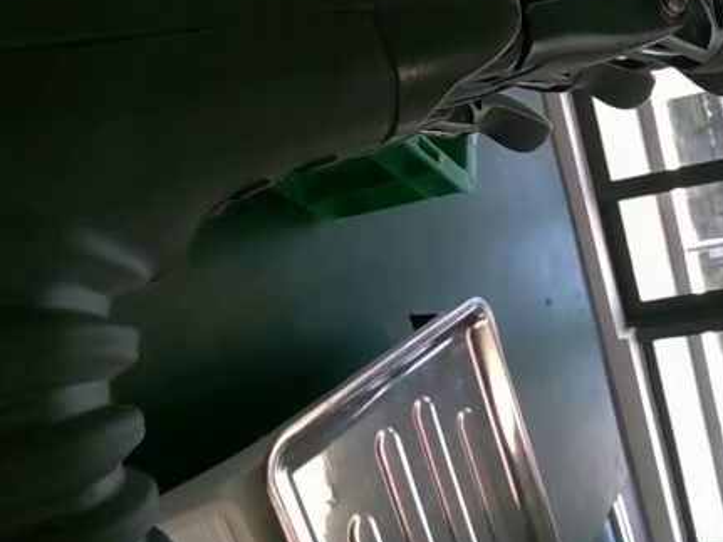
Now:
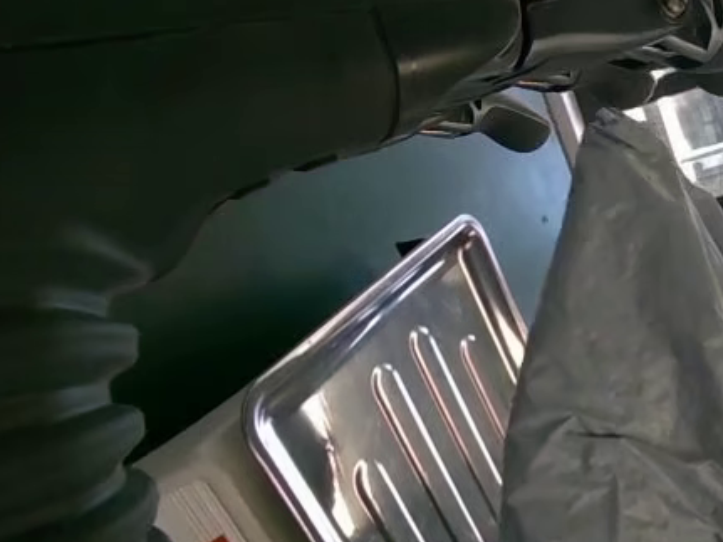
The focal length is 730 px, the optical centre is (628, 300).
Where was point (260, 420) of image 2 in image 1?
[277, 467]
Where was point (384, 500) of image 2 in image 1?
out of view
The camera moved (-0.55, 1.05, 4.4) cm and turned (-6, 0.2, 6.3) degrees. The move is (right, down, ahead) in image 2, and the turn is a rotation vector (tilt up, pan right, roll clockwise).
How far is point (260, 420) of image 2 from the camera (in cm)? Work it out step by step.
Match in image 1: (277, 467)
Lens distortion: small
With the camera's turn undone = (277, 467) rotated by (6, -0.2, -6.3) degrees = (297, 425)
Shift in x = 297 - 260 = 37 px
Pixels from centre = 297 - 628 = -331 px
Depth = (focal length * move right - pixels from centre * move ahead) / shift = (730 * (-0.55) - (-331) * 4.4) / 37 = (-401.5 - (-1456.4)) / 37 = 1054.9 / 37 = 28.5 cm
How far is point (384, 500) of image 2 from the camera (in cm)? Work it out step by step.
Match in image 1: out of view, so can't triangulate
Depth ≈ 34.5 cm
